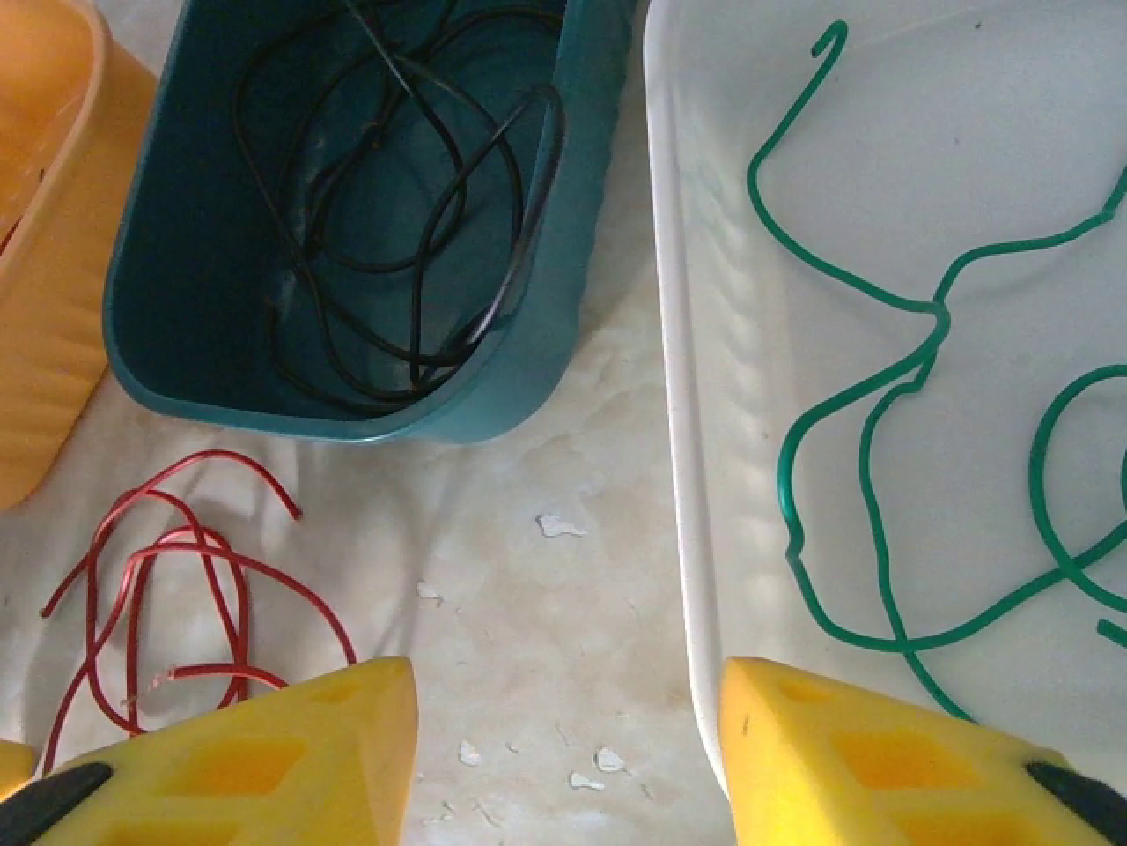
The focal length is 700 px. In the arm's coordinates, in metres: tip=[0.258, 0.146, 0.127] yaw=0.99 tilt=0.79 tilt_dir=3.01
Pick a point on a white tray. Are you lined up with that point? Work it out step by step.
White tray: at (964, 127)
Spot straight below the gripper: (671, 661)
Error right in the picture ≈ 0.077 m
Error up in the picture ≈ 0.145 m
Picture right, in the arm's axes = (cos(yaw), sin(yaw)) = (cos(0.99), sin(0.99)) = (0.549, 0.836)
Picture up, in the arm's axes = (-sin(yaw), cos(yaw)) = (-0.836, 0.549)
Move = error right × picture right + error up × picture up = 0.077 × (0.549, 0.836) + 0.145 × (-0.836, 0.549) = (-0.079, 0.144) m
Goal = tip + move = (0.258, 0.146) + (-0.079, 0.144) = (0.179, 0.290) m
Distance to move = √((-0.079)² + 0.144²) = 0.164 m
Lined up (within 0.02 m)? 0.164 ≥ 0.02, so no
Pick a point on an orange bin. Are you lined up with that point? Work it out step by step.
Orange bin: at (48, 344)
Spot straight below the gripper: (671, 661)
Error right in the picture ≈ -0.272 m
Error up in the picture ≈ 0.117 m
Picture right, in the arm's axes = (cos(yaw), sin(yaw)) = (cos(0.99), sin(0.99)) = (0.549, 0.836)
Picture up, in the arm's axes = (-sin(yaw), cos(yaw)) = (-0.836, 0.549)
Move = error right × picture right + error up × picture up = -0.272 × (0.549, 0.836) + 0.117 × (-0.836, 0.549) = (-0.247, -0.163) m
Goal = tip + move = (0.258, 0.146) + (-0.247, -0.163) = (0.011, -0.017) m
Distance to move = √((-0.247)² + (-0.163)²) = 0.296 m
Lined up (within 0.02 m)? 0.296 ≥ 0.02, so no
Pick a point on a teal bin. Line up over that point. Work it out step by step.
Teal bin: at (198, 268)
Spot straight below the gripper: (671, 661)
Error right in the picture ≈ -0.178 m
Error up in the picture ≈ 0.131 m
Picture right, in the arm's axes = (cos(yaw), sin(yaw)) = (cos(0.99), sin(0.99)) = (0.549, 0.836)
Picture up, in the arm's axes = (-sin(yaw), cos(yaw)) = (-0.836, 0.549)
Move = error right × picture right + error up × picture up = -0.178 × (0.549, 0.836) + 0.131 × (-0.836, 0.549) = (-0.207, -0.077) m
Goal = tip + move = (0.258, 0.146) + (-0.207, -0.077) = (0.051, 0.069) m
Distance to move = √((-0.207)² + (-0.077)²) = 0.221 m
Lined up before the move (within 0.02 m)? 0.221 ≥ 0.02, so no
